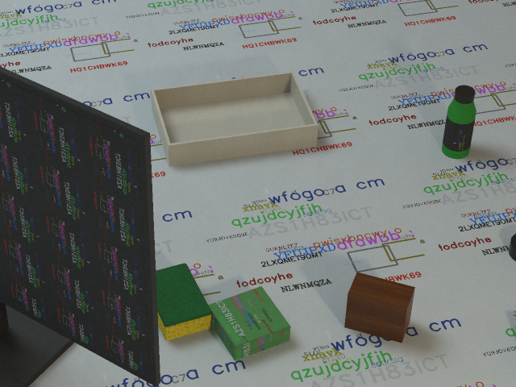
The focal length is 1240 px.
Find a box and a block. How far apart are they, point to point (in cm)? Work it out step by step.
Box: pixel (249, 323), depth ≈ 160.4 cm
Block: pixel (379, 307), depth ≈ 159.5 cm
Offset in the image plane ≈ 16.8 cm
Depth offset = 160.4 - 159.5 = 0.9 cm
Straight-line distance = √(offset in the image plane² + depth offset²) = √(16.8² + 0.9²) = 16.8 cm
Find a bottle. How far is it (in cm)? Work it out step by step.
Position in the image: (459, 123)
Edges: (446, 119), (473, 124)
Size in pixels = √((473 - 446)² + (124 - 119)²) = 27 px
Actual size ≈ 4.2 cm
Depth = focal length × actual size / size in pixels = 1240 × 4.2 / 27 = 192.9 cm
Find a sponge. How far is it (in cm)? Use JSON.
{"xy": [181, 303], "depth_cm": 162.3}
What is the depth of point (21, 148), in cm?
131.0
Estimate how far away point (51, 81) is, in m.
2.040
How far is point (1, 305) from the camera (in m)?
1.580
